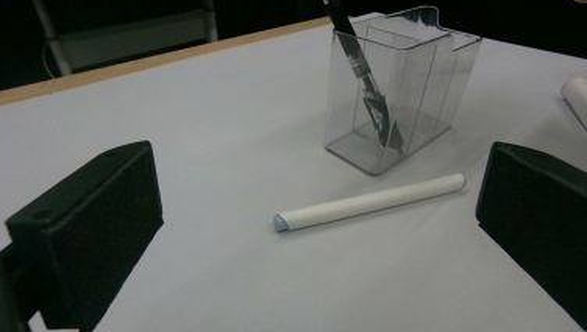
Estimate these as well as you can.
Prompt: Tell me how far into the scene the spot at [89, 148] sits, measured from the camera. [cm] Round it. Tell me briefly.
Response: The z-distance from the camera to the spot at [89, 148] is 29 centimetres.

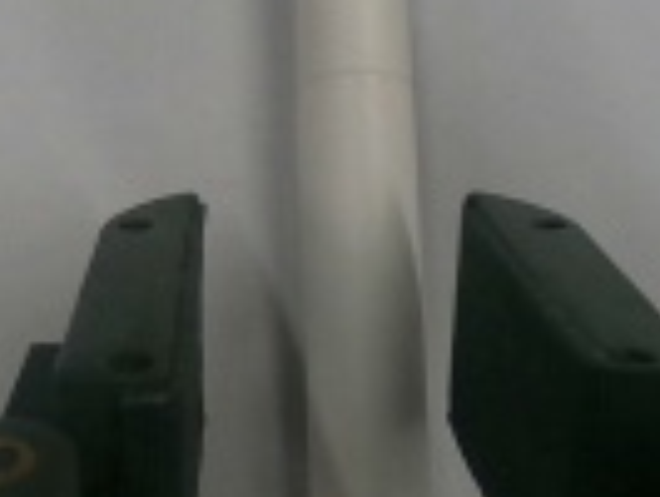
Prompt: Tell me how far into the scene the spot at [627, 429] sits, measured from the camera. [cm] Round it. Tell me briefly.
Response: The z-distance from the camera to the spot at [627, 429] is 7 centimetres.

